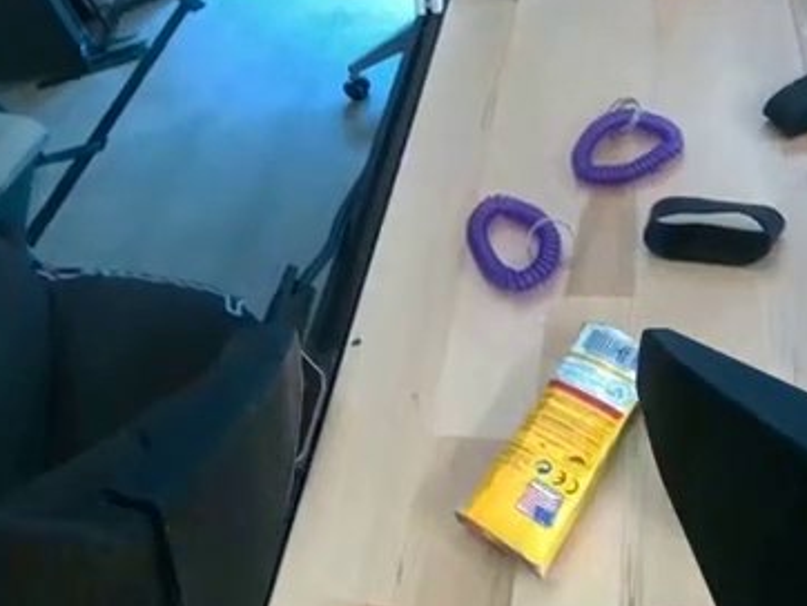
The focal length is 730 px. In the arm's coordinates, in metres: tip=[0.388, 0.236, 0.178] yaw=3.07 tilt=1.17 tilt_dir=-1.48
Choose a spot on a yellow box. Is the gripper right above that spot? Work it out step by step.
Yellow box: at (527, 502)
Spot straight below the gripper: below the picture
Offset right in the picture ≈ -0.029 m
Offset up in the picture ≈ 0.049 m
Picture right, in the arm's axes = (cos(yaw), sin(yaw)) = (cos(3.07), sin(3.07)) = (-0.997, 0.072)
Picture up, in the arm's axes = (-sin(yaw), cos(yaw)) = (-0.072, -0.997)
Move = offset right × picture right + offset up × picture up = -0.029 × (-0.997, 0.072) + 0.049 × (-0.072, -0.997) = (0.025, -0.051) m
New position = tip + move = (0.388, 0.236) + (0.025, -0.051) = (0.413, 0.185) m
Length of the move = √(0.025² + (-0.051)²) = 0.057 m
Lined up (within 0.02 m)? 0.057 ≥ 0.02, so no
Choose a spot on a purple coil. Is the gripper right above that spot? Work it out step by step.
Purple coil: at (502, 208)
Spot straight below the gripper: below the picture
Offset right in the picture ≈ -0.026 m
Offset up in the picture ≈ 0.202 m
Picture right, in the arm's axes = (cos(yaw), sin(yaw)) = (cos(3.07), sin(3.07)) = (-0.997, 0.072)
Picture up, in the arm's axes = (-sin(yaw), cos(yaw)) = (-0.072, -0.997)
Move = offset right × picture right + offset up × picture up = -0.026 × (-0.997, 0.072) + 0.202 × (-0.072, -0.997) = (0.011, -0.203) m
New position = tip + move = (0.388, 0.236) + (0.011, -0.203) = (0.399, 0.033) m
Length of the move = √(0.011² + (-0.203)²) = 0.203 m
Lined up (within 0.02 m)? 0.203 ≥ 0.02, so no
